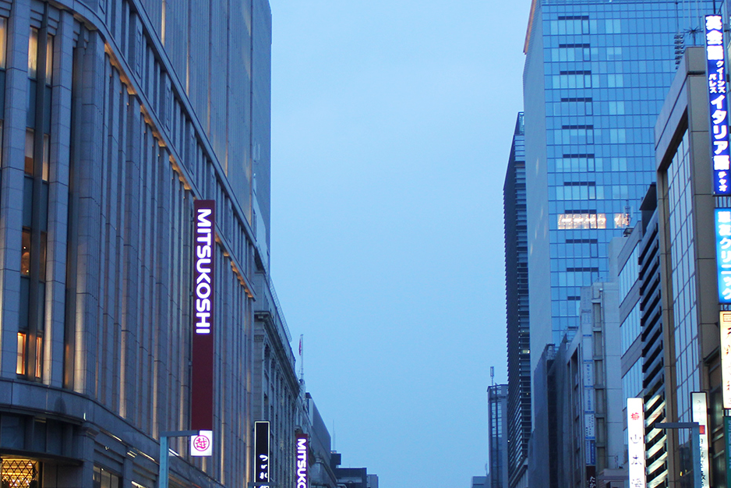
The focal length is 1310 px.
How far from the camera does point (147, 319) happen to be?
63.6 m

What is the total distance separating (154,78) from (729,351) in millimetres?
34959

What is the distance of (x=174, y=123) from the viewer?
235 ft

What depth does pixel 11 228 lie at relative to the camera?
48.4m

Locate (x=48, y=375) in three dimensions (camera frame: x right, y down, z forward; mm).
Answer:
(-12057, 4979, 48753)

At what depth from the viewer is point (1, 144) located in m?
49.3

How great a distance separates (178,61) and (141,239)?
14650 millimetres

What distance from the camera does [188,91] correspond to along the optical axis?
76.6m

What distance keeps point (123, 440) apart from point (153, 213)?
13.8 meters

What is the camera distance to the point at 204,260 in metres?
71.1

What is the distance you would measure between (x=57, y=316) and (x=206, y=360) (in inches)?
777

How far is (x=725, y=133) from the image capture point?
73.4 meters

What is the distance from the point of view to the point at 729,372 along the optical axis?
74.4 metres

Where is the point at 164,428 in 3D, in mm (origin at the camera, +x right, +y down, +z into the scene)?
(-10340, 9493, 66409)

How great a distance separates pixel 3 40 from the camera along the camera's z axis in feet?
166

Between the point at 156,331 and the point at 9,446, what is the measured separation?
18.6 metres

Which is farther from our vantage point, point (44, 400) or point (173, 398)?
point (173, 398)

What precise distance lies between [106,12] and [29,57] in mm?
6642

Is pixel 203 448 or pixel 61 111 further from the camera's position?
pixel 203 448

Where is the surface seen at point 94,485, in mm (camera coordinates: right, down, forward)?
(-11200, 9976, 52924)
